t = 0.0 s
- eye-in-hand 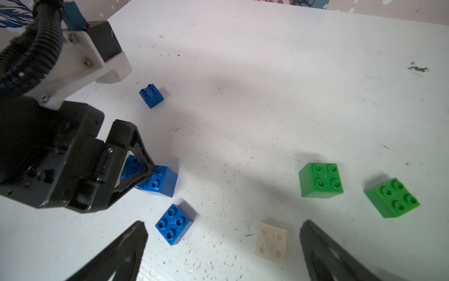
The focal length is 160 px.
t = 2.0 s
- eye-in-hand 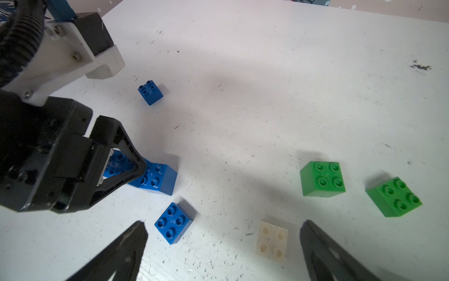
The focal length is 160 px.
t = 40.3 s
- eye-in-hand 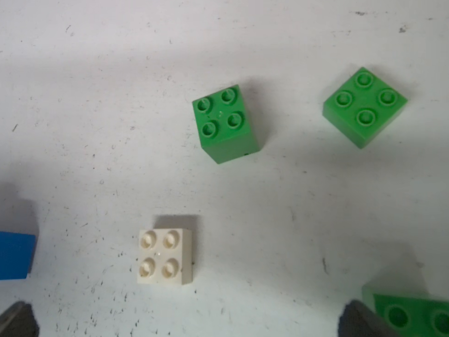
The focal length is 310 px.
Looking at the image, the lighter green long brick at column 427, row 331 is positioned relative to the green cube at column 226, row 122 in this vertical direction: down.
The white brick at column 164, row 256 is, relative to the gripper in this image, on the left.
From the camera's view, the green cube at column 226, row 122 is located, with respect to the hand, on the right.
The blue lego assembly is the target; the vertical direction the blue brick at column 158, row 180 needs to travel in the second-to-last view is down.
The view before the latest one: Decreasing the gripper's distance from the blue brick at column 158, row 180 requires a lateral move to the left.
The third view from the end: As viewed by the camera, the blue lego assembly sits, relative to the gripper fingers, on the left.
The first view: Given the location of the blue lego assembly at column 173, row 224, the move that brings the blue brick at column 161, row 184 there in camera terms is 2 centimetres right, 5 centimetres down and 1 centimetre back.
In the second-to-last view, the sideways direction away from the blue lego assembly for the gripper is right.
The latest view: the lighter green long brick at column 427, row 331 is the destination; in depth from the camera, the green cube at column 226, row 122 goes closer
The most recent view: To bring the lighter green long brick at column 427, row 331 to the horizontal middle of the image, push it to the left.
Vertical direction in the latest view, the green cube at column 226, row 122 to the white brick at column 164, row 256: down.
